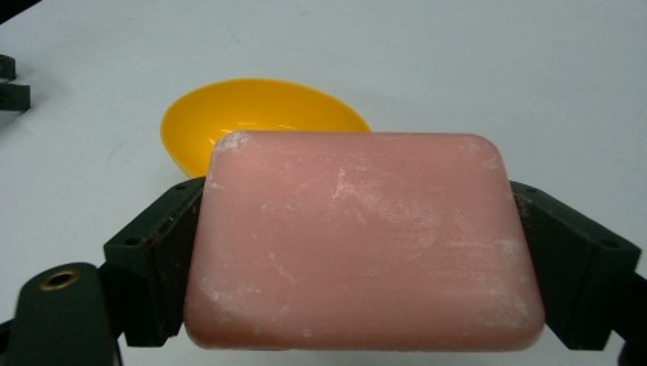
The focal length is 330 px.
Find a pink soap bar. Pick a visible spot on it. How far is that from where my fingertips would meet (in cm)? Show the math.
Where the fingertips would meet: at (349, 202), depth ≈ 11.2 cm
Pink soap bar: at (360, 252), depth ≈ 7.0 cm
Forward = object depth - fingertip depth = 7.0 - 11.2 = -4.2 cm
Right of the fingertips ≈ -0.1 cm
Down from the fingertips ≈ 0.8 cm
Straight-line distance = sqrt(forward^2 + right^2 + down^2) = sqrt((-4.2)^2 + (-0.1)^2 + 0.8^2) = 4.3 cm
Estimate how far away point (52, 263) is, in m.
0.213
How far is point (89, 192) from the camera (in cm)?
24.2
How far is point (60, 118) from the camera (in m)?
0.298
